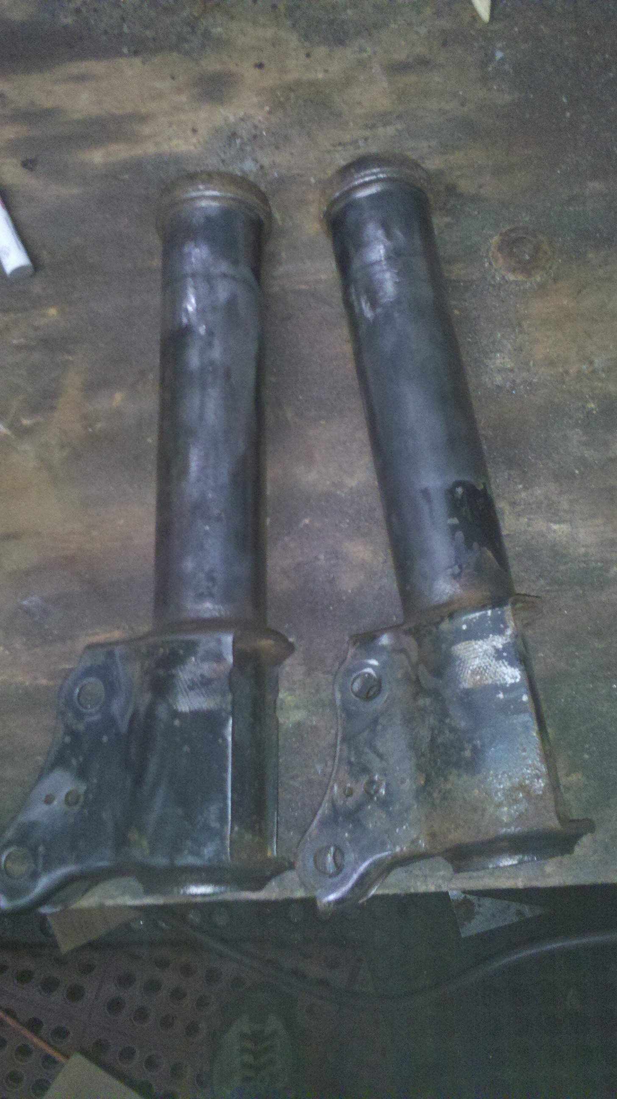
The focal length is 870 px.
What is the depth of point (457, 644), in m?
0.385
